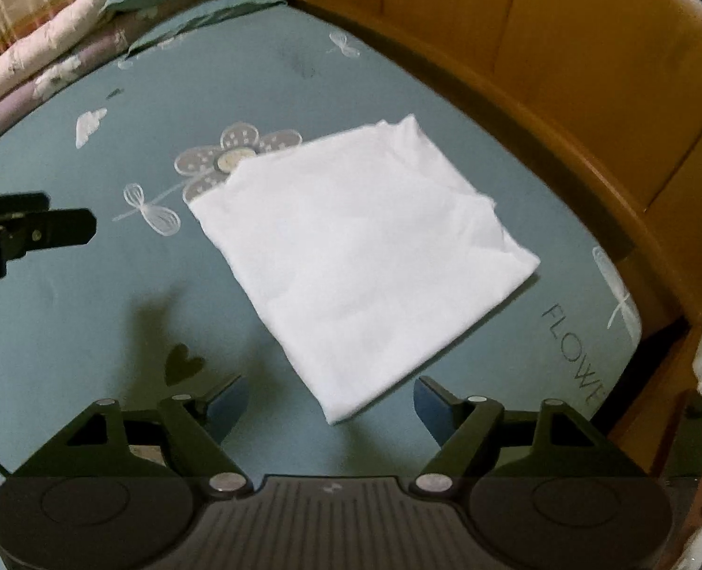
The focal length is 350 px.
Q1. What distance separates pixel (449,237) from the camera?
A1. approx. 0.345 meters

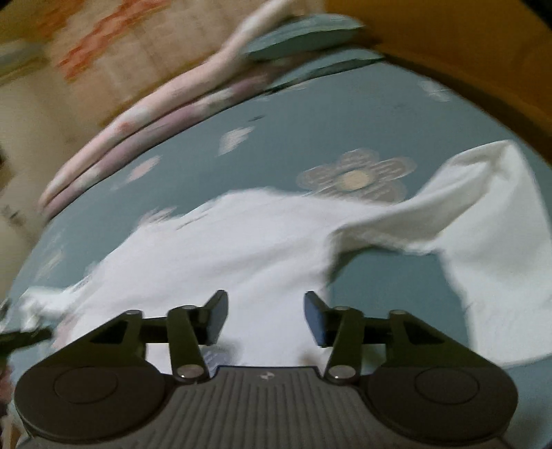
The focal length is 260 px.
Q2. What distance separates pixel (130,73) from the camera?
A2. approx. 1.876 meters

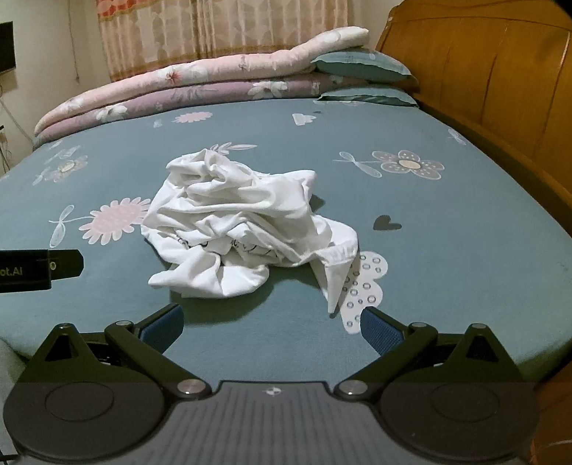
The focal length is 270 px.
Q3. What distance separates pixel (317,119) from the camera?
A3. approx. 0.798 meters

